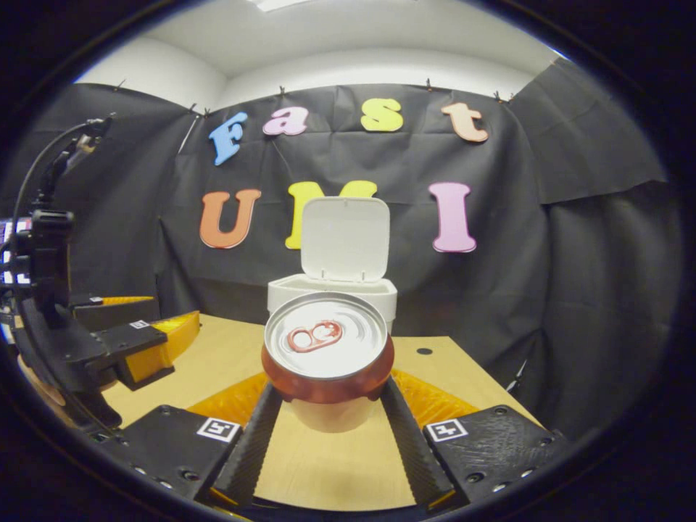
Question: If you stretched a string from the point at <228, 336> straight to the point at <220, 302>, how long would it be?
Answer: 26.7 cm

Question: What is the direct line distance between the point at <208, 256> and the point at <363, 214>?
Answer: 77.3 cm

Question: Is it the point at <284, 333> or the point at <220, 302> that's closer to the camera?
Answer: the point at <284, 333>

